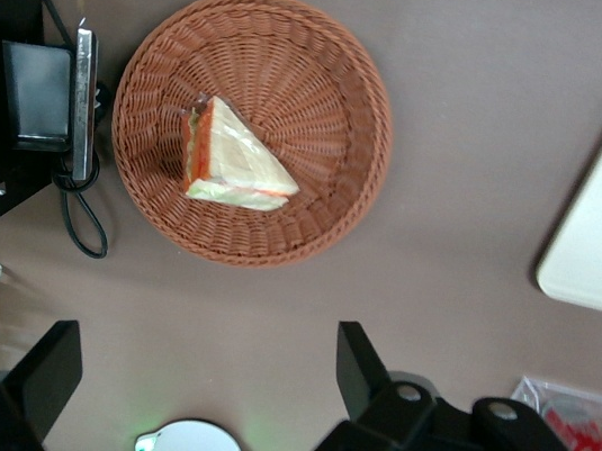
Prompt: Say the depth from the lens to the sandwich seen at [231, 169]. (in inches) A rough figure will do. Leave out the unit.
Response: 16

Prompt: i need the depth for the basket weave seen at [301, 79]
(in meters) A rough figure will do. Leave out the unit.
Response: 0.46

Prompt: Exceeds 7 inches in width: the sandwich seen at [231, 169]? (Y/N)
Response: N

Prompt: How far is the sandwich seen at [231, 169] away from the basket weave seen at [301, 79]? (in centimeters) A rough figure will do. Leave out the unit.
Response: 13

